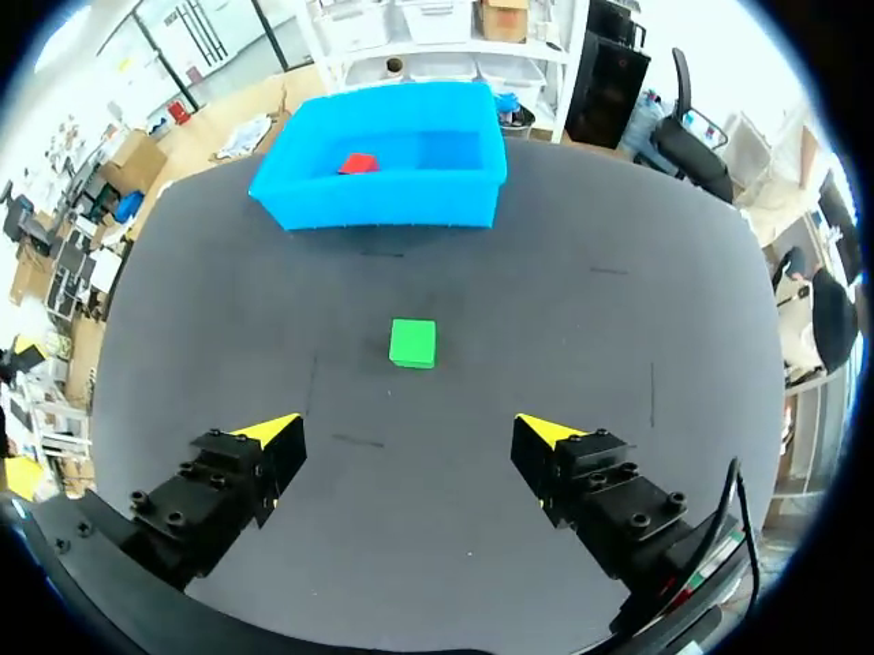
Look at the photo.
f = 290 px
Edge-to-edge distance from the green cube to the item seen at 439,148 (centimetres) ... 9.5 cm
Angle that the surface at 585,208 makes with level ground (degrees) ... 0 deg
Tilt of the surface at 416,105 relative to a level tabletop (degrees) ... 85 deg
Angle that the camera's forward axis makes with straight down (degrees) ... 17 deg
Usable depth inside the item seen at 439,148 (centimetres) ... 6.8 cm
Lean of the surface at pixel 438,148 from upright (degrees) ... 88 deg
